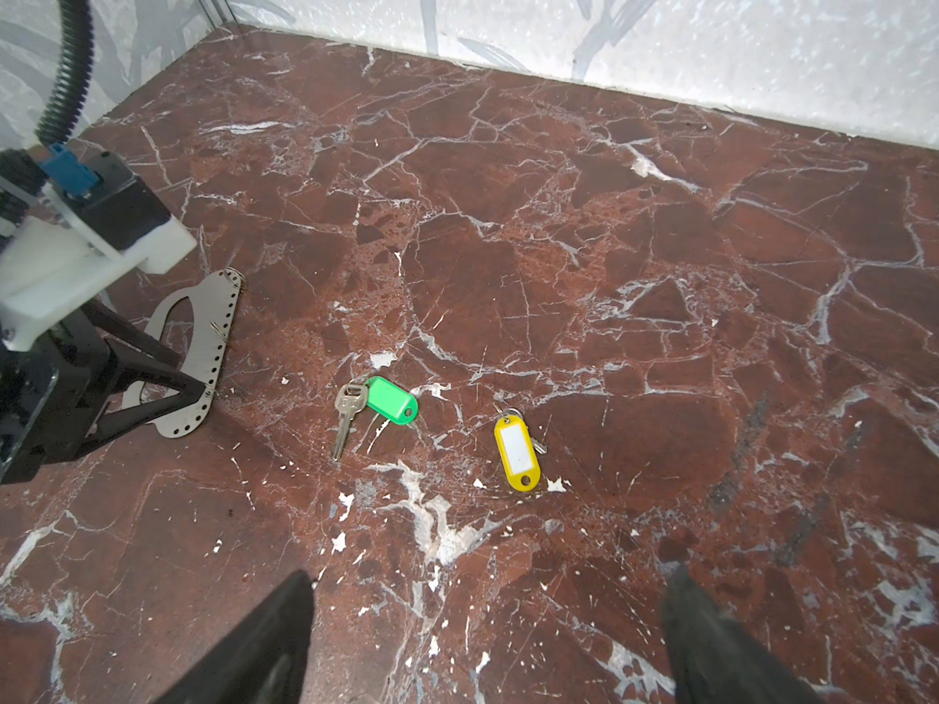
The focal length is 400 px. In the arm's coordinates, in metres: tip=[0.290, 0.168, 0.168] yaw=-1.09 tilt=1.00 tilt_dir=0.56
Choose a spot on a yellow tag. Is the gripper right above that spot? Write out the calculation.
Yellow tag: pixel (517, 451)
Where the gripper would land: (513, 602)
Error right in the image ~ 0.007 m
Error up in the image ~ 0.082 m
Image right, in the arm's axes = (cos(yaw), sin(yaw)) = (cos(-1.09), sin(-1.09)) = (0.462, -0.887)
Image up, in the arm's axes = (-sin(yaw), cos(yaw)) = (0.887, 0.462)
Move = error right * image right + error up * image up = 0.007 * (0.462, -0.887) + 0.082 * (0.887, 0.462) = (0.076, 0.032) m
Goal = tip + move = (0.290, 0.168) + (0.076, 0.032) = (0.366, 0.200) m
Distance to move = sqrt(0.076**2 + 0.032**2) = 0.082 m
Lined up (within 0.02 m)? 0.082 >= 0.02, so no
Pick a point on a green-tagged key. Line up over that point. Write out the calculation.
Green-tagged key: pixel (346, 414)
Where the gripper would land: (513, 602)
Error right in the image ~ -0.117 m
Error up in the image ~ 0.114 m
Image right, in the arm's axes = (cos(yaw), sin(yaw)) = (cos(-1.09), sin(-1.09)) = (0.462, -0.887)
Image up, in the arm's axes = (-sin(yaw), cos(yaw)) = (0.887, 0.462)
Move = error right * image right + error up * image up = -0.117 * (0.462, -0.887) + 0.114 * (0.887, 0.462) = (0.047, 0.156) m
Goal = tip + move = (0.290, 0.168) + (0.047, 0.156) = (0.337, 0.324) m
Distance to move = sqrt(0.047**2 + 0.156**2) = 0.163 m
Already lined up (within 0.02 m)? 0.163 >= 0.02, so no
